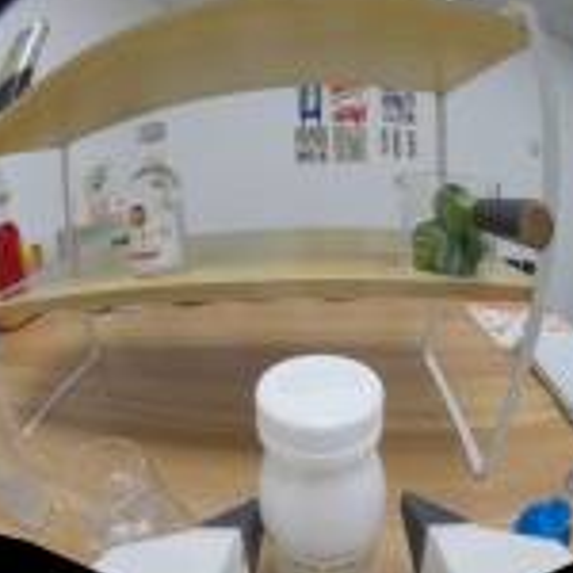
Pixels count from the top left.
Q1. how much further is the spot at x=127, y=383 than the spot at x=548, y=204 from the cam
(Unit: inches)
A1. Roughly 10 in

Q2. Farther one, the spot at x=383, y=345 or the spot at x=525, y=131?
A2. The spot at x=525, y=131

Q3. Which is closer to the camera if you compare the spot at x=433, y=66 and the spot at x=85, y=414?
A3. The spot at x=433, y=66

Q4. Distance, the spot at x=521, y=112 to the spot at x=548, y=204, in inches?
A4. Roughly 91 in

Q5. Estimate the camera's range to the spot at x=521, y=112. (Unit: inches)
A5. Roughly 62 in

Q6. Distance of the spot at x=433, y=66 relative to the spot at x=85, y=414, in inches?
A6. Roughly 19 in

